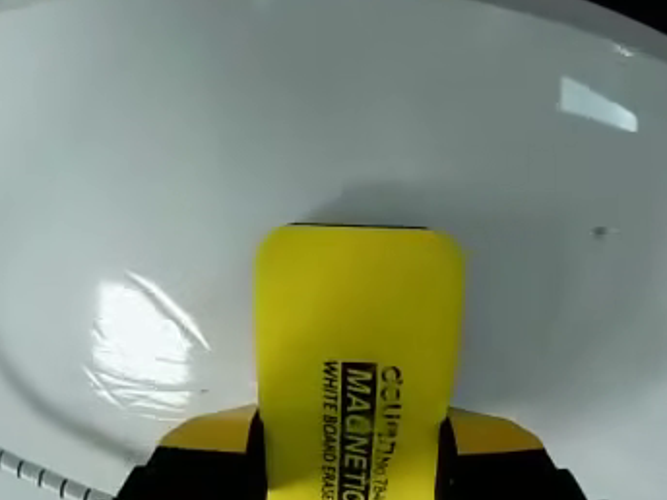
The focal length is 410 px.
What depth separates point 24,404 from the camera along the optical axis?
130 mm

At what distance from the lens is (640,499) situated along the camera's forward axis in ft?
0.418

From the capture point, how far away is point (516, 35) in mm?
120

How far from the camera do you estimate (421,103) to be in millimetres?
122

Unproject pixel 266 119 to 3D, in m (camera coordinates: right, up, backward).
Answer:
(-0.021, 0.041, -0.124)

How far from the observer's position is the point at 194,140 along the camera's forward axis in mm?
125

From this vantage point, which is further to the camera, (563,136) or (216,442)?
(563,136)

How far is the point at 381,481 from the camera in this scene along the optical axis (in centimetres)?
8.8

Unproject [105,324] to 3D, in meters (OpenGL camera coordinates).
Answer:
(-0.081, -0.027, -0.128)

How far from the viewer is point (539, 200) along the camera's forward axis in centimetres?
12.3

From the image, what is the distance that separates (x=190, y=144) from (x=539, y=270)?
12.3 cm

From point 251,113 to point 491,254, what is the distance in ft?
0.293

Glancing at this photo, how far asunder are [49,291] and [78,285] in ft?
0.052

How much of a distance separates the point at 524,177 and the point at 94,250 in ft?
0.491

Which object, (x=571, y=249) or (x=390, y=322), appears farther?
(x=571, y=249)

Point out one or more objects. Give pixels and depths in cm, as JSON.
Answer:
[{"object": "whiteboard", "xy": [109, 150], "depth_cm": 12.5}, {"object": "eraser", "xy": [357, 373], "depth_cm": 8.7}]

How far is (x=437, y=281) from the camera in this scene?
0.284 ft
